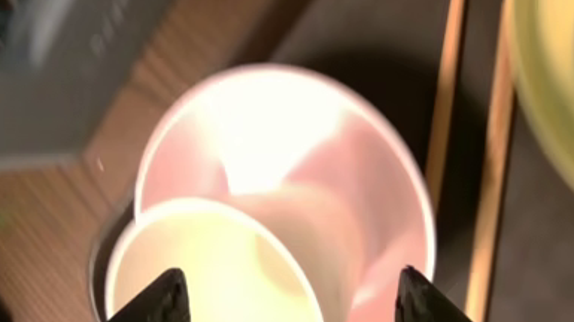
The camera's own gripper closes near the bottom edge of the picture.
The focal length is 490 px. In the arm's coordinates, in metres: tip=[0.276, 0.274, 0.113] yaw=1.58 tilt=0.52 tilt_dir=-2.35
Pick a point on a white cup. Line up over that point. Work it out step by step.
White cup: at (306, 248)
Spot straight below the gripper: (393, 199)
Error right in the image ≈ -0.012 m
Error up in the image ≈ -0.001 m
Image right, in the arm's axes = (cos(yaw), sin(yaw)) = (cos(1.58), sin(1.58)) = (-0.009, 1.000)
Image up, in the arm's axes = (-sin(yaw), cos(yaw)) = (-1.000, -0.009)
Move = error right × image right + error up × image up = -0.012 × (-0.009, 1.000) + (-0.001) × (-1.000, -0.009) = (0.001, -0.012) m
New position = tip + move = (0.276, 0.274) + (0.001, -0.012) = (0.277, 0.262) m
Distance to move = √(0.001² + (-0.012)²) = 0.012 m
Lined up to begin with (within 0.02 m)? 0.012 < 0.02, so yes
